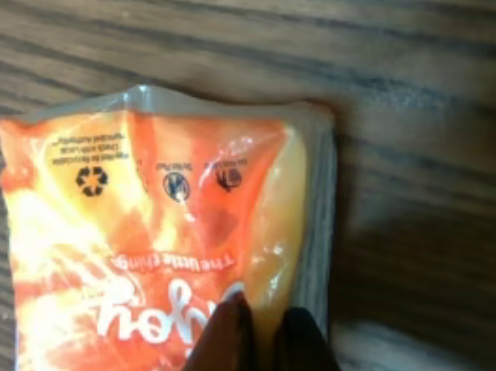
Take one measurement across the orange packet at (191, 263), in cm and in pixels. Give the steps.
Physical size ≈ 5.8 cm
Edges: (13, 278), (329, 253)
Size in pixels = √((329 - 13)² + (278 - 253)²) = 317 px
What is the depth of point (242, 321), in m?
0.085
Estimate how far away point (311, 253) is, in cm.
10.0
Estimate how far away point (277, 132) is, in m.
0.095
